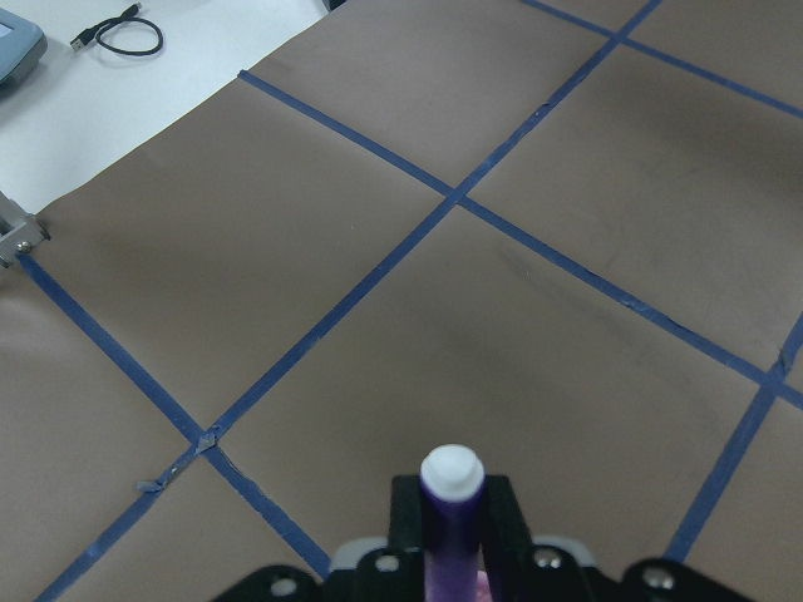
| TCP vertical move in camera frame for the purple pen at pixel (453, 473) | Up |
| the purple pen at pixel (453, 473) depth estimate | 6 inches |
